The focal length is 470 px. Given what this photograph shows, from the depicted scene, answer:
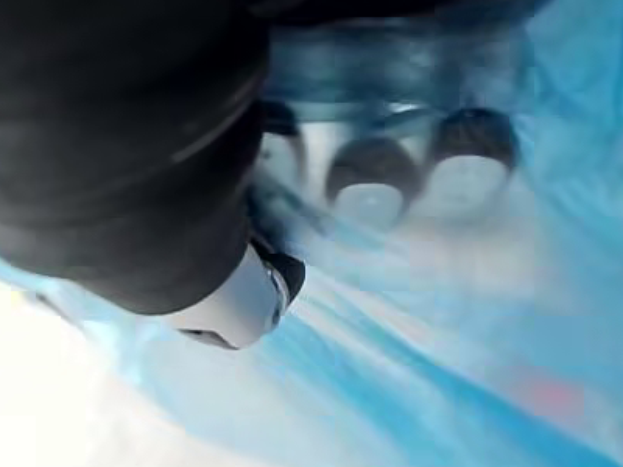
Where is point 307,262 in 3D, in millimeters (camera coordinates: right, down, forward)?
(-1, 8, 135)

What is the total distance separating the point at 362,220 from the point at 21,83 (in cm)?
9.7

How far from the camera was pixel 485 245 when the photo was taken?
6.19 inches

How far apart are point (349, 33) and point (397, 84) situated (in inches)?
0.65

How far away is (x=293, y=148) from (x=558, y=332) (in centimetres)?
13.6

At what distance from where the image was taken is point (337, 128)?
0.342ft

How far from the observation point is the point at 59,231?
2.27 inches

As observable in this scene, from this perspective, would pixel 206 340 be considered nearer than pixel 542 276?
Yes

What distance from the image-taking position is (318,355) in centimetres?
20.6

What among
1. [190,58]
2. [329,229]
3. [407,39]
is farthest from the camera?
[329,229]

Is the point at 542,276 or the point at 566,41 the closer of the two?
the point at 566,41

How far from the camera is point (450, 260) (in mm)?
151

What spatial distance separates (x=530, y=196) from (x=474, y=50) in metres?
0.064

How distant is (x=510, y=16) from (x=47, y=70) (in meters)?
0.106

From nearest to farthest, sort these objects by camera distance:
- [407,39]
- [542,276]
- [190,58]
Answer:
[190,58], [407,39], [542,276]

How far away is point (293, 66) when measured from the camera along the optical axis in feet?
0.305

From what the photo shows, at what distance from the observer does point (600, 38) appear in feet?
0.419

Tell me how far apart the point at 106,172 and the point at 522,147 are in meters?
0.118

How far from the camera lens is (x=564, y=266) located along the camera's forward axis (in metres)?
0.164

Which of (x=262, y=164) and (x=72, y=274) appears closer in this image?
(x=72, y=274)

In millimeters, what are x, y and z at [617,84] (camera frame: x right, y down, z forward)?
(90, -44, 135)

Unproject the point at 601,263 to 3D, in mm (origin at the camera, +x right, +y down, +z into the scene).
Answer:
(102, 11, 164)

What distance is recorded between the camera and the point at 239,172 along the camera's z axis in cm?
6.9
